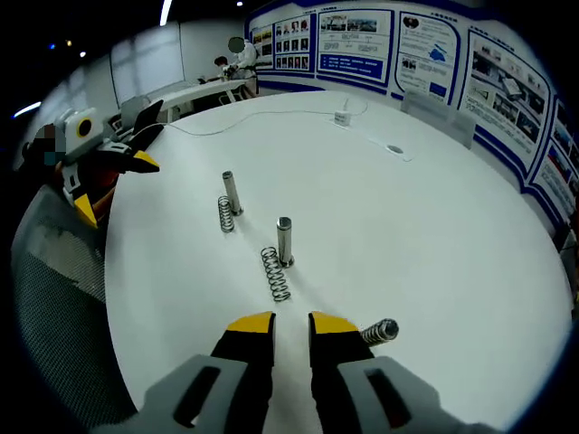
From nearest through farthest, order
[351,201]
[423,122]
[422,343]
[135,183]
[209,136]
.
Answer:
[422,343] → [351,201] → [135,183] → [209,136] → [423,122]

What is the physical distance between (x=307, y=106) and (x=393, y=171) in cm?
46.2

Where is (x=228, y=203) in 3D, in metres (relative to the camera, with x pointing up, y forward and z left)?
(0.025, 0.232, 0.082)

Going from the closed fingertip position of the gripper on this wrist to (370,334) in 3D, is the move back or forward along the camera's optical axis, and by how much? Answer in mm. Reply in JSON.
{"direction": "back", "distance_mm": 23}

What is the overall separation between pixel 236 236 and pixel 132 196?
0.251m

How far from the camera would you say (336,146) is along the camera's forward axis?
0.360 metres

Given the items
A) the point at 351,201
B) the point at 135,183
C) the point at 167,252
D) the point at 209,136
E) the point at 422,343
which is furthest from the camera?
the point at 209,136

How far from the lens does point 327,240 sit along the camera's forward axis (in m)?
0.202

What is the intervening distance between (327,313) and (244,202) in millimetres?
167

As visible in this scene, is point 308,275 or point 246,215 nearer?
point 308,275

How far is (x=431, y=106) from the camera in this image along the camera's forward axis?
2.106 ft

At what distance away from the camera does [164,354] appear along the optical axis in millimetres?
111

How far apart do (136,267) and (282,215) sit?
0.197 meters

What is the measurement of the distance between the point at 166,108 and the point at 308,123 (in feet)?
6.126

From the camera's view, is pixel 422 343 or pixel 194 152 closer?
pixel 422 343

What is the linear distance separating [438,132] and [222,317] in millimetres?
980

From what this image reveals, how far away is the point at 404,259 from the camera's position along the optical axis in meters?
0.186

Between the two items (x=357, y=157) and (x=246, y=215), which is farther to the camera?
(x=357, y=157)

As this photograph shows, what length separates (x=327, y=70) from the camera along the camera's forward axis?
204.5 cm

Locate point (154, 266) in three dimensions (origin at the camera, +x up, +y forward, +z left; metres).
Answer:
(-0.048, 0.172, 0.159)

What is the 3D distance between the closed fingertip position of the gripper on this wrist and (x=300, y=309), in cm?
3.0

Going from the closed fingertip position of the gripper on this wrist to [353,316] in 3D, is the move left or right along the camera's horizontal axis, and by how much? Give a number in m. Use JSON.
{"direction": "right", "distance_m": 0.048}

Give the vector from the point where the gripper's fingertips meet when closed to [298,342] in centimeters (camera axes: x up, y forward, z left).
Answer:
(-3.4, 0.8, 0.0)

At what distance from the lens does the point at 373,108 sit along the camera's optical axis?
0.670 meters

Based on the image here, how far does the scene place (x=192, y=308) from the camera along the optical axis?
146 mm

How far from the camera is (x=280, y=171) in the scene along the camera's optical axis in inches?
11.48

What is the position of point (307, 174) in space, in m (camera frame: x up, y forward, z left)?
(0.077, 0.287, -0.021)
